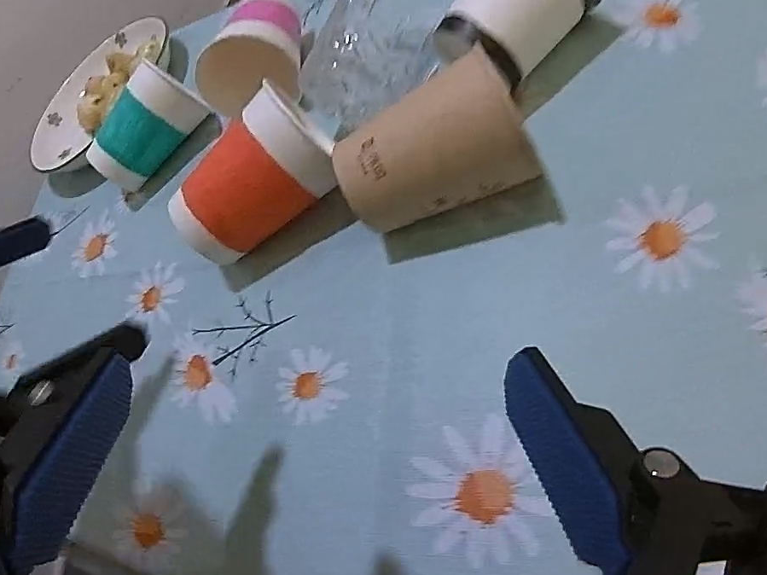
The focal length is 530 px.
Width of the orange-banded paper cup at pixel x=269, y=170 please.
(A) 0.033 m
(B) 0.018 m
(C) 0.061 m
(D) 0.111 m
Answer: C
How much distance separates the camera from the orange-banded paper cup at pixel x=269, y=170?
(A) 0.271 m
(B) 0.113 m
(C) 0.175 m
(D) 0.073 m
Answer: A
